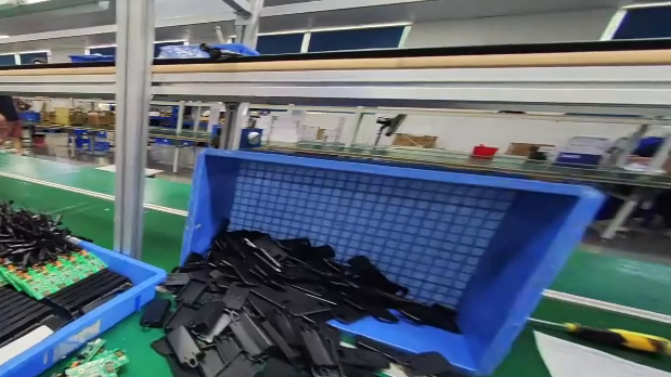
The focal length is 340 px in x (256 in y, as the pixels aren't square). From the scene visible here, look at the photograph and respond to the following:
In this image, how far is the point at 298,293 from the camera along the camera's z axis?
0.616 m

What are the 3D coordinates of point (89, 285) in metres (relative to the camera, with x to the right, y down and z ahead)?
(-0.384, 0.223, 0.471)

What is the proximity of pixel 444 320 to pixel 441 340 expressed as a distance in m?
0.065

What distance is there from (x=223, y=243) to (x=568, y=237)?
1.517ft

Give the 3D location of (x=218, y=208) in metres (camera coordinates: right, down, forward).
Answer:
(-0.218, 0.052, 0.687)

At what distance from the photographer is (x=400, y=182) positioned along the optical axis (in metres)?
0.717

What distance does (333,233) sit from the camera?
2.482ft

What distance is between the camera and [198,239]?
2.035 feet

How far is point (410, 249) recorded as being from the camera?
2.469 feet

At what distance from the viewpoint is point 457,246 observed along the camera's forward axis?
743 mm

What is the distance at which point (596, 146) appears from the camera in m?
4.504

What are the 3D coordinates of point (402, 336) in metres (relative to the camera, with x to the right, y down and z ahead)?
(0.094, 0.306, 0.634)

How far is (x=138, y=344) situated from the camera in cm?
42.1

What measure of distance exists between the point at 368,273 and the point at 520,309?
24.2 cm

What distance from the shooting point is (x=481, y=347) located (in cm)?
62.1
